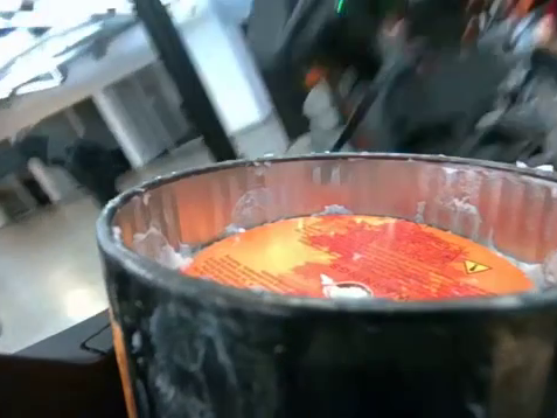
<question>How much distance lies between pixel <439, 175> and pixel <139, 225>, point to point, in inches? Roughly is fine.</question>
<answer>roughly 4 in</answer>
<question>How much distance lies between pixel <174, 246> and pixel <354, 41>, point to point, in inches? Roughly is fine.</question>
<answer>roughly 8 in</answer>
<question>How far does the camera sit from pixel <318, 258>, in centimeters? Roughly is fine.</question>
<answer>It's 12 cm away.</answer>
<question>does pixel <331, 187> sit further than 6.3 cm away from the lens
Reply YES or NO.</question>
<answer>YES</answer>
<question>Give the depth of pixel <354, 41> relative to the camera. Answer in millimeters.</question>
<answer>Somewhere near 253 mm.</answer>
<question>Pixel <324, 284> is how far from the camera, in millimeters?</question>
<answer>Somewhere near 109 mm.</answer>
